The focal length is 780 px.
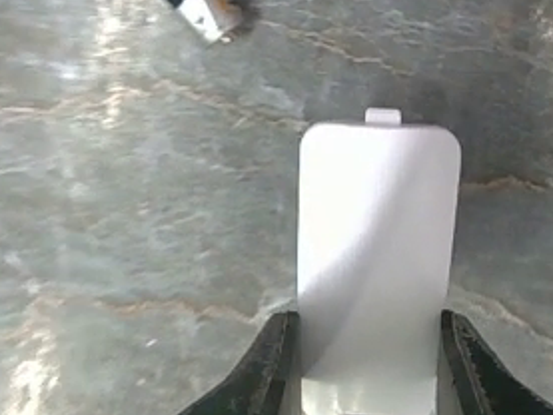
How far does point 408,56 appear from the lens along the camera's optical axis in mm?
150

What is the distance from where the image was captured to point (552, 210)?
0.508 feet

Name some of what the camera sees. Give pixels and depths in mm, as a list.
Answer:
- small white battery cover [376,246]: 135 mm

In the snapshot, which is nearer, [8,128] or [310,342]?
[310,342]

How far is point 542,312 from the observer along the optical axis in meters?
0.164

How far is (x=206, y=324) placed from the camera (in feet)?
0.593

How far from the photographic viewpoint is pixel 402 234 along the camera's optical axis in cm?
13.4

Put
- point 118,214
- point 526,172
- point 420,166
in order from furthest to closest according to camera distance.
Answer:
point 118,214, point 526,172, point 420,166

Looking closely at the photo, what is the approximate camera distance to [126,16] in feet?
0.517

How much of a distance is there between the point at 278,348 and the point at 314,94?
0.181 ft

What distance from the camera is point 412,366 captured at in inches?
5.67

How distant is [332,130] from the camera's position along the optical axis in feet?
0.422

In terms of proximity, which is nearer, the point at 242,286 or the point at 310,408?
the point at 310,408

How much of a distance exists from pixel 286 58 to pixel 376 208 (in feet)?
0.129

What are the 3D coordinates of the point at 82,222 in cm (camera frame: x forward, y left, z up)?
(17.7, 4.1, -0.3)

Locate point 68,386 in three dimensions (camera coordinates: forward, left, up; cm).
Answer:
(19.5, 4.9, -4.3)

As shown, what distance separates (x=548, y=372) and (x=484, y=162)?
5.2cm
